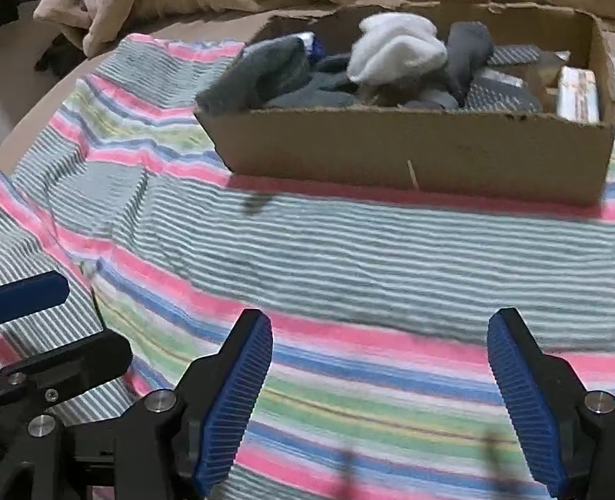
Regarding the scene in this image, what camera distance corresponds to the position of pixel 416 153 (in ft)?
0.742

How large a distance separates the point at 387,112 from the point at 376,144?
29 mm

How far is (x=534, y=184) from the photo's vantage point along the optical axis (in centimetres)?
21.1

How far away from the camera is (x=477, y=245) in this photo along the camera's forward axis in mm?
220

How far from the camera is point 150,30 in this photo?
2.165 feet

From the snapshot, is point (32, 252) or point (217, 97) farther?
point (32, 252)

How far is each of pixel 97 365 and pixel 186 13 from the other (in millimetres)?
667

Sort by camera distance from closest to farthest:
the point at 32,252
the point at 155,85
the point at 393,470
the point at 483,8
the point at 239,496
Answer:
the point at 393,470, the point at 239,496, the point at 483,8, the point at 32,252, the point at 155,85

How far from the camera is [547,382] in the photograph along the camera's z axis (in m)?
0.081

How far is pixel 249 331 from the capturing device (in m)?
0.113

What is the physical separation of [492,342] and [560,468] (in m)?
0.055

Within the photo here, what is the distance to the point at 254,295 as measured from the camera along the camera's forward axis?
0.858ft

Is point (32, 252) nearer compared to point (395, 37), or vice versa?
point (395, 37)

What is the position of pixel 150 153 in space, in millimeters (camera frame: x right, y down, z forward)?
(-144, -82, 370)

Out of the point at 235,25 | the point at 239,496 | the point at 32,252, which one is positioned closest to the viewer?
the point at 239,496

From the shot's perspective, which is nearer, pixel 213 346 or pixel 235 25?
pixel 213 346

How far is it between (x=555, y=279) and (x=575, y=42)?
0.170 meters

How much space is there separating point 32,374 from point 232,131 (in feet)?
0.636

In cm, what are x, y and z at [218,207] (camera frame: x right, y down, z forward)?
(-6.3, -2.9, 30.5)

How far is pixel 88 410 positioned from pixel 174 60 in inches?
15.30

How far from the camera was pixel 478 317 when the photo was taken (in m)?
0.200

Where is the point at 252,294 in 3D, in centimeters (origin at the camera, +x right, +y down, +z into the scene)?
(-3.4, 2.7, 26.2)

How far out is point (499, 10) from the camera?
241mm
